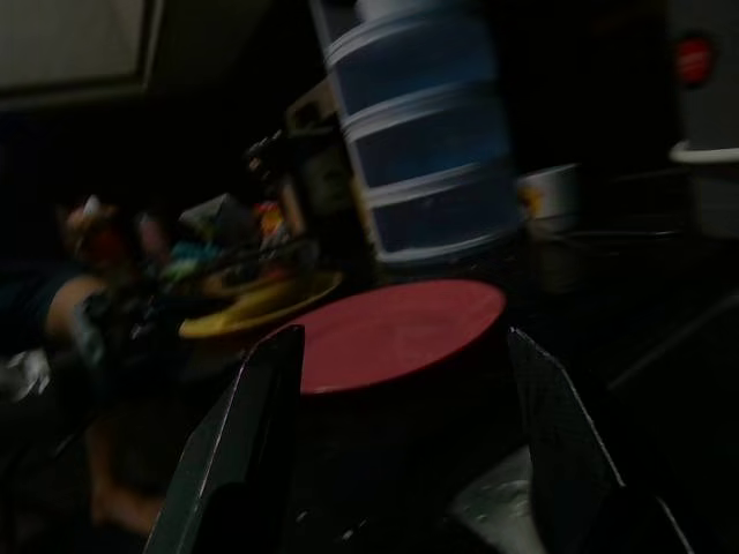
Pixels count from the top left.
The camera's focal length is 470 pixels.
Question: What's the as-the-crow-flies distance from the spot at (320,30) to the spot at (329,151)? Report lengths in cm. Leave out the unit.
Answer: 28.7

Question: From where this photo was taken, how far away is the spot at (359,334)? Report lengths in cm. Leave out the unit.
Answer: 41.5

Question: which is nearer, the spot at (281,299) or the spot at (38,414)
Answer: spot at (38,414)

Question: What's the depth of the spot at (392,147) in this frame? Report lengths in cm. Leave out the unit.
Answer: 63.6

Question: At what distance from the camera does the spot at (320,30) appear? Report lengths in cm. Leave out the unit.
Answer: 68.9

